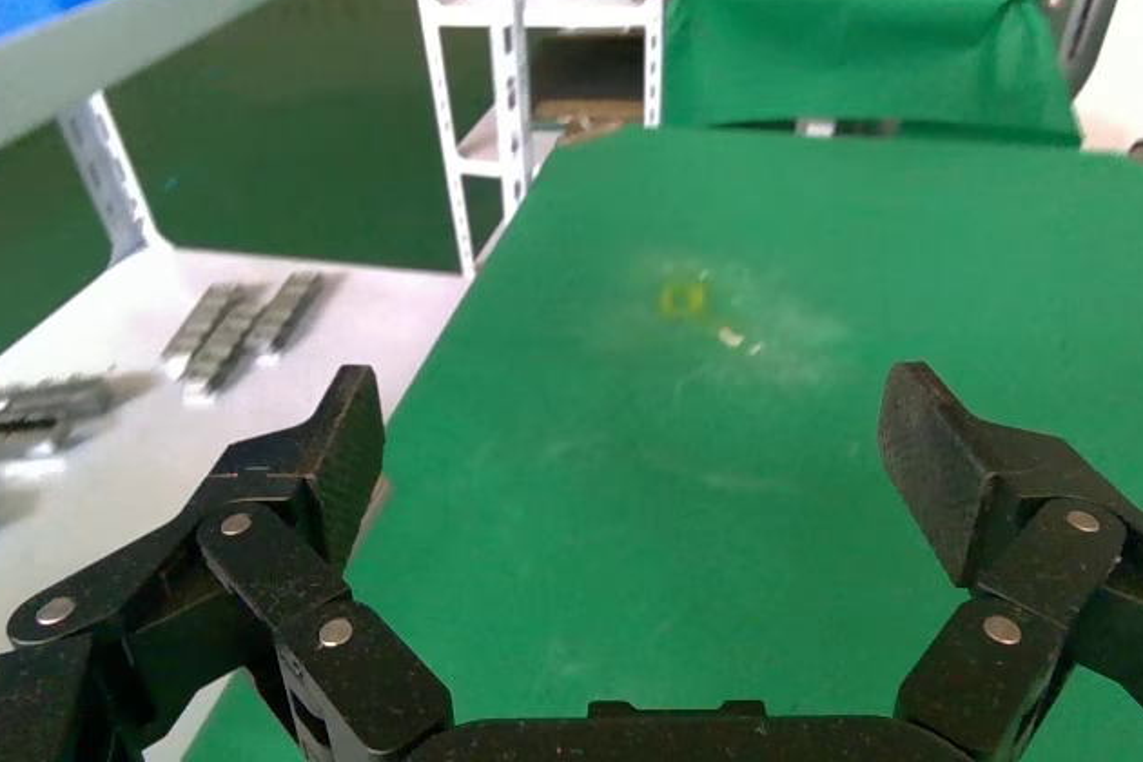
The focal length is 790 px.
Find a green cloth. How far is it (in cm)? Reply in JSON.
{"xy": [857, 13], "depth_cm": 121.8}
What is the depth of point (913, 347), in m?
0.524
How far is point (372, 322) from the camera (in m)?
0.752
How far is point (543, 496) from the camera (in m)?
0.433
